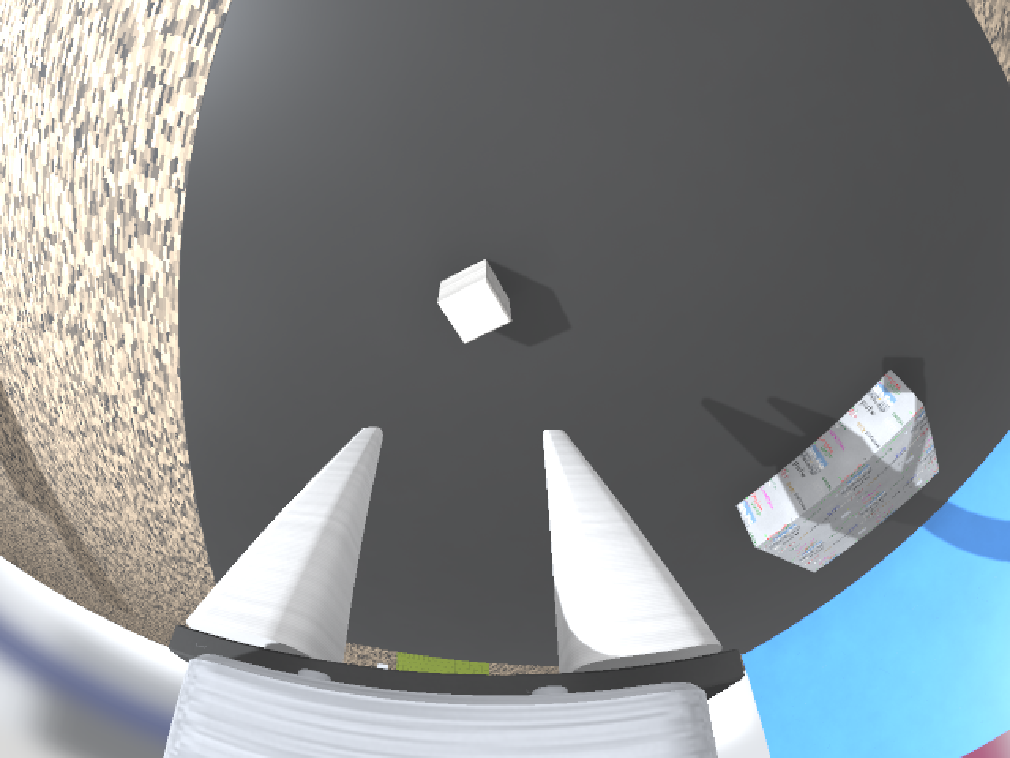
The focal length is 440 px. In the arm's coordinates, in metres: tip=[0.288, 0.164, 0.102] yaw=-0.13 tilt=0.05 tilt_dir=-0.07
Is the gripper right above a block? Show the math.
Block: pixel (474, 302)
Spot straight below the gripper: (468, 264)
Gap right in the image: about 0.003 m
Gap up in the image: about -0.009 m
Image right, in the arm's axes = (cos(yaw), sin(yaw)) = (cos(-0.13), sin(-0.13)) = (0.992, -0.130)
Image up, in the arm's axes = (-sin(yaw), cos(yaw)) = (0.130, 0.992)
Move = gap right * image right + gap up * image up = 0.003 * (0.992, -0.130) + (-0.009) * (0.130, 0.992) = (0.002, -0.009) m
New position = tip + move = (0.288, 0.164) + (0.002, -0.009) = (0.290, 0.155) m
Length of the move = sqrt(0.002^2 + (-0.009)^2) = 0.009 m
Lined up (within 0.02 m)? 0.009 < 0.02, so yes
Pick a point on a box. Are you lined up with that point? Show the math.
Box: pixel (845, 479)
Spot straight below the gripper: (468, 264)
Gap right in the image: about 0.287 m
Gap up in the image: about -0.141 m
Image right, in the arm's axes = (cos(yaw), sin(yaw)) = (cos(-0.13), sin(-0.13)) = (0.992, -0.130)
Image up, in the arm's axes = (-sin(yaw), cos(yaw)) = (0.130, 0.992)
Move = gap right * image right + gap up * image up = 0.287 * (0.992, -0.130) + (-0.141) * (0.130, 0.992) = (0.266, -0.177) m
New position = tip + move = (0.288, 0.164) + (0.266, -0.177) = (0.554, -0.013) m
Length of the move = sqrt(0.266^2 + (-0.177)^2) = 0.320 m
Lined up (within 0.02 m)? 0.320 >= 0.02, so no
